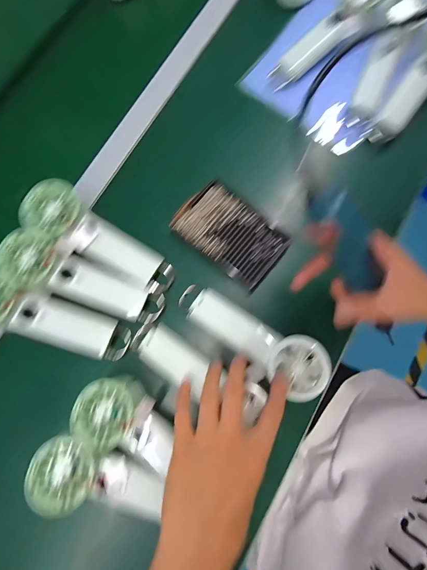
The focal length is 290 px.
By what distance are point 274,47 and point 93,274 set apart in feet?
1.86

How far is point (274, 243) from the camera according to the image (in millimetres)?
387

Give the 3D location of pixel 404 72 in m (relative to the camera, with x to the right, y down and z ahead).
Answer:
(0.278, -0.308, 0.415)

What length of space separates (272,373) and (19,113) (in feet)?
1.73

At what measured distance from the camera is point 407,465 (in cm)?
30.6

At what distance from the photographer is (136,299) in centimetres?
37.7

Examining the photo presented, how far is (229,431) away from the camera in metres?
0.26

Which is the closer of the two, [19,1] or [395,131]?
[395,131]

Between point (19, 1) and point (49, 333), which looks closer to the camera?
point (49, 333)

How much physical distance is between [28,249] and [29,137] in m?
0.23

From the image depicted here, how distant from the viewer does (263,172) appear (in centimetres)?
94.3

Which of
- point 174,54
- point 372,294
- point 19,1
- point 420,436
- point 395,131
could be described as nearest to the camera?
point 372,294

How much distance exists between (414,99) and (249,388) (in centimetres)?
45.5

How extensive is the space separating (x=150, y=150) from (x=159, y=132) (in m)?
0.06

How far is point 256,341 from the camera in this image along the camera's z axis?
1.116 feet

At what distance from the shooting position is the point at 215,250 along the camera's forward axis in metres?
0.39

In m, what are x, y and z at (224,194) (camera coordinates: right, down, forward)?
(0.015, -0.124, 0.398)

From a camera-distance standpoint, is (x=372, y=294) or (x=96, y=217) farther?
(x=96, y=217)

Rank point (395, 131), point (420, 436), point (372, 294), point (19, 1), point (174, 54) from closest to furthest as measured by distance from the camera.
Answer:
point (372, 294)
point (420, 436)
point (395, 131)
point (174, 54)
point (19, 1)

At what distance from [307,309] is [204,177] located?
2.581 feet

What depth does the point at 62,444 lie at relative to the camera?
311 mm

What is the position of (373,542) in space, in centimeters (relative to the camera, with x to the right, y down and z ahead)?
(15.1, 24.4, 27.2)

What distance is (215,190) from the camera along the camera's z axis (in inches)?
15.67
